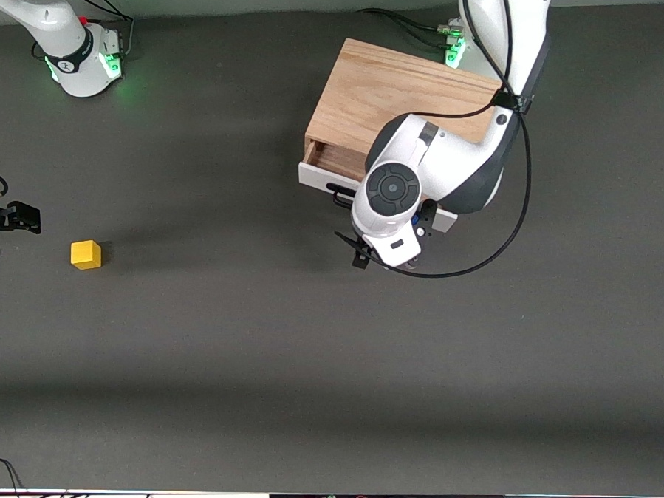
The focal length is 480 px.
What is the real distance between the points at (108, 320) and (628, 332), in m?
1.099
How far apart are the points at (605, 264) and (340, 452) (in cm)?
70.3
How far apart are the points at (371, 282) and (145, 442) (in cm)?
57.6
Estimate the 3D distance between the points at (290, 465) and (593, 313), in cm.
70.6
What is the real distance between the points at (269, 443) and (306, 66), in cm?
90.8
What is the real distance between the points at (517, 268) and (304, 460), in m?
0.611
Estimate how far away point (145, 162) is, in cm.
119.0
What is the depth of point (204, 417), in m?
0.982
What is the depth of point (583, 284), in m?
1.038
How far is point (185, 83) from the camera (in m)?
1.265
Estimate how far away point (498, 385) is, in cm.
97.2
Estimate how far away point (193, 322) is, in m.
1.050
